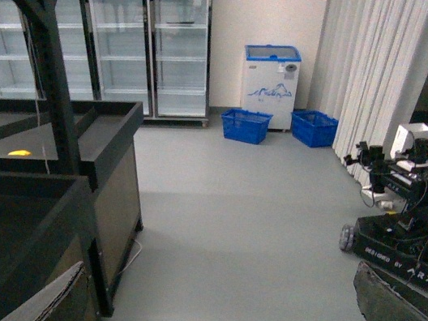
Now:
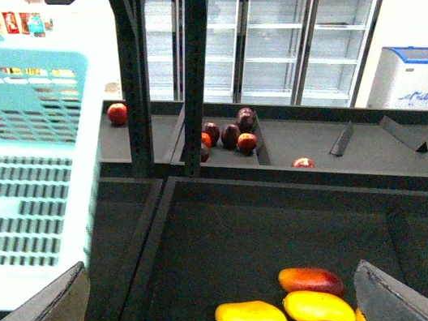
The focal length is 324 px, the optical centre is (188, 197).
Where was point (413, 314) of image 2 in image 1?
on the gripper
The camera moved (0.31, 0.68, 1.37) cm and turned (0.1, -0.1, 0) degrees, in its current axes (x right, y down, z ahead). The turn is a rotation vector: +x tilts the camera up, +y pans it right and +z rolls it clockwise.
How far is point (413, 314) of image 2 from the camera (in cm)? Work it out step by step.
In image 1: it moves with the camera, so can't triangulate
Estimated depth ≈ 7.5 cm
